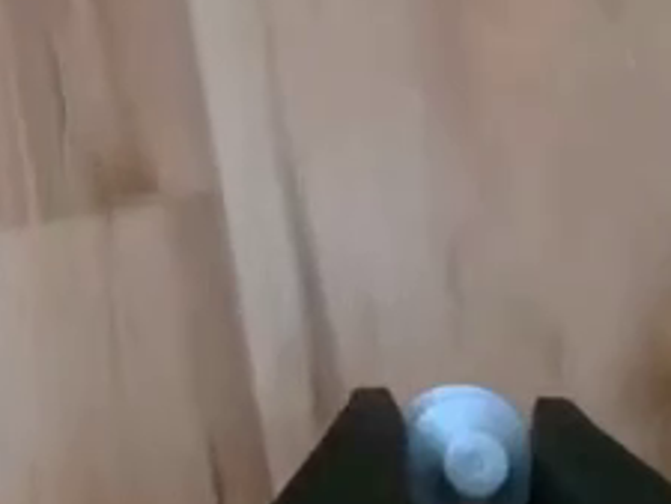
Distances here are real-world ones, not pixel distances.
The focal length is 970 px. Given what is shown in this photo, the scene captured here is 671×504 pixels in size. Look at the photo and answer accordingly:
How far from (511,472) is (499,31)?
0.314 ft

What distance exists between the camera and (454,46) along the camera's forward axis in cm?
16.6

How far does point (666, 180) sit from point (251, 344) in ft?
0.241

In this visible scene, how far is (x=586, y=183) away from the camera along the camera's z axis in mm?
159

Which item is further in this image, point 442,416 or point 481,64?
point 481,64

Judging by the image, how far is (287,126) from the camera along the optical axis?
6.41 inches

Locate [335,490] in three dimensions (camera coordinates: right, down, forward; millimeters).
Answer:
(0, 20, 80)

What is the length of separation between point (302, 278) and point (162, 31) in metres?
0.050

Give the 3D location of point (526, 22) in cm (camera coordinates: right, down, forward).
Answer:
(3.3, -4.0, 16.7)

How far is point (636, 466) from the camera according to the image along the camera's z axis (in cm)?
8.6

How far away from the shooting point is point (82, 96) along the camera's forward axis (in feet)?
0.542

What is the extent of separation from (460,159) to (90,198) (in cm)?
6.1

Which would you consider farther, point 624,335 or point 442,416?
point 624,335

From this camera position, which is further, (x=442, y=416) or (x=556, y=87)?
(x=556, y=87)

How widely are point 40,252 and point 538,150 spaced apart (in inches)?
3.26

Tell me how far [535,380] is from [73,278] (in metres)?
0.075

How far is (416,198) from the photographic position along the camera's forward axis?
0.521ft

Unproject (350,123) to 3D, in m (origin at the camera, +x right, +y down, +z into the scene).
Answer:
(0.003, -0.021, 0.163)

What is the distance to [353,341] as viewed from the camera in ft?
0.502

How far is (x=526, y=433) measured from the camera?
3.75 inches

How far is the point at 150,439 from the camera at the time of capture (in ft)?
0.491
